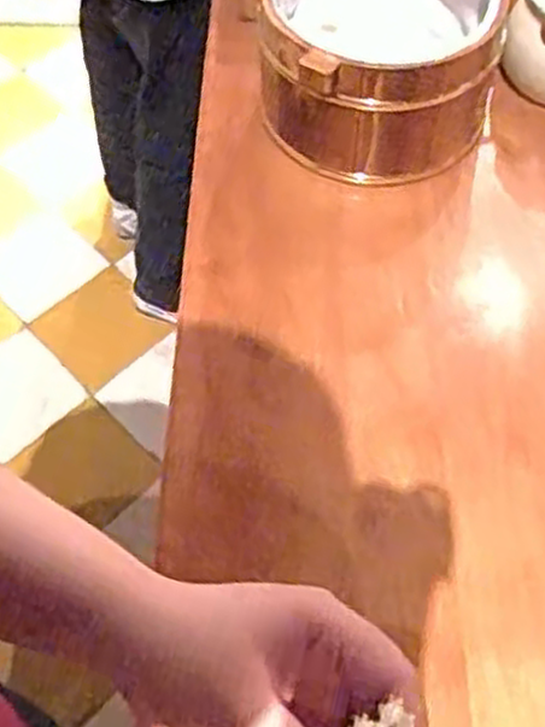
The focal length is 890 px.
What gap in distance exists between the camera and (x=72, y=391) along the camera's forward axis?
1604 mm

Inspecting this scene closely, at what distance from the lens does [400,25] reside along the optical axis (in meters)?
0.750

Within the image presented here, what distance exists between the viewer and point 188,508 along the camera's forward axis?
1.972 feet

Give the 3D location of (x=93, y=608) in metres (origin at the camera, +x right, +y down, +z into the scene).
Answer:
(-0.073, 0.097, 0.375)

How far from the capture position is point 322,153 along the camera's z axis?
0.722 meters

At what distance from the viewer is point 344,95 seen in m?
0.646

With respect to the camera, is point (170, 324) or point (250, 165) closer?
point (250, 165)

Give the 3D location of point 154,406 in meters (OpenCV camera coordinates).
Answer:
(-0.208, 0.074, 1.597)

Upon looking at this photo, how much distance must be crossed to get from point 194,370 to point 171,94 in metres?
0.692

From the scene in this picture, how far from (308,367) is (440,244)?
0.509ft

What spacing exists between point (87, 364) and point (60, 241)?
26.9cm

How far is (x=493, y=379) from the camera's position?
24.87 inches

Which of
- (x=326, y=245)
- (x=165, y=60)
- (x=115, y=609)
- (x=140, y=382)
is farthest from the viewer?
(x=140, y=382)

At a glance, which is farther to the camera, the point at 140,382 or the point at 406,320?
the point at 140,382

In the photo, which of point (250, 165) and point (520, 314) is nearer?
point (520, 314)

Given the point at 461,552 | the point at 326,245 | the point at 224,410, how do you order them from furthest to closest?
1. the point at 326,245
2. the point at 224,410
3. the point at 461,552

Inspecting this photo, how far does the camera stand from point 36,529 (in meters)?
0.388

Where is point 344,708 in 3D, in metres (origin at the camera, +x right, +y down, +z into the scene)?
(0.025, 0.121, 0.337)

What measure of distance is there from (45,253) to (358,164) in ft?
3.901

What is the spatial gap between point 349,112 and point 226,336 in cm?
19.4

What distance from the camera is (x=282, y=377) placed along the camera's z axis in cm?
63.9

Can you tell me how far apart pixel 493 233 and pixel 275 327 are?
192 millimetres

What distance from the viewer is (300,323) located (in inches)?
26.09
